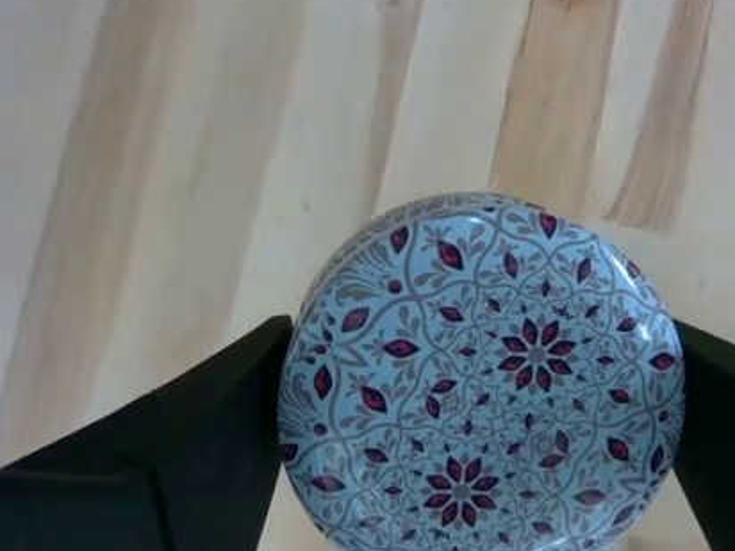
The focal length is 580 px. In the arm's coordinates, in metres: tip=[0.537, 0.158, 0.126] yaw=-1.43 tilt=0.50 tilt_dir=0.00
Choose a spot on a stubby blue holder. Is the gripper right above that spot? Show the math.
Stubby blue holder: at (482, 384)
Going straight down, the gripper lands at: (482, 347)
Offset right in the picture ≈ -0.005 m
Offset up in the picture ≈ -0.004 m
Picture right, in the arm's axes = (cos(yaw), sin(yaw)) = (cos(-1.43), sin(-1.43)) = (0.140, -0.990)
Picture up, in the arm's axes = (-sin(yaw), cos(yaw)) = (0.990, 0.140)
Move = offset right × picture right + offset up × picture up = -0.005 × (0.140, -0.990) + (-0.004) × (0.990, 0.140) = (-0.005, 0.004) m
New position = tip + move = (0.537, 0.158) + (-0.005, 0.004) = (0.532, 0.162) m
Length of the move = √((-0.005)² + 0.004²) = 0.006 m
Lined up (within 0.02 m)? 0.006 < 0.02, so yes
